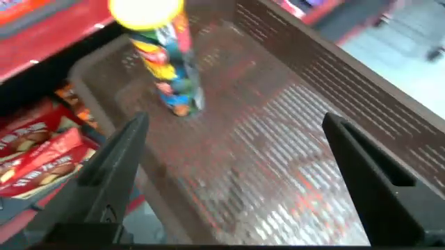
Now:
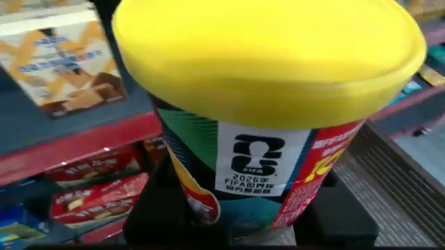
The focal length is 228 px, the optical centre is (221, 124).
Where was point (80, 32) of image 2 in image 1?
out of view
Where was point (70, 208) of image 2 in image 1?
[3, 181]
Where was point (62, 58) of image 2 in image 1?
out of view
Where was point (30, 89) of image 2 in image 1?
out of view
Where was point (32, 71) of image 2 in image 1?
out of view
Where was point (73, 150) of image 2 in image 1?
out of view
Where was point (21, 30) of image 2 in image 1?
out of view
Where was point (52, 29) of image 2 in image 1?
out of view
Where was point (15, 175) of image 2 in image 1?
out of view
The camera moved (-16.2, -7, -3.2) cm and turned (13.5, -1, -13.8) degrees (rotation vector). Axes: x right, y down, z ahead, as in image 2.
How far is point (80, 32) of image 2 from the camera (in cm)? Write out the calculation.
In image 1: out of view, so can't triangulate
Depth ~ 23.6 cm
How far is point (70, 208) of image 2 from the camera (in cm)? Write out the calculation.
In image 1: (3, 181)
Lens distortion: small
With the camera's turn undone = (3, 181) rotated by (-13.5, 1, 13.8) degrees = (-17, 182)
Parallax in x = -17 - 70 = -87 px
Pixels from centre = -17 - 221 = -238 px
Depth = (focal length * move right - pixels from centre * move ahead) / parallax = (228 * (-16.2) - (-238) * (-3.2)) / (-87) = (-3693.6 - 761.6) / (-87) = -4455.2 / (-87) = 51.2 cm
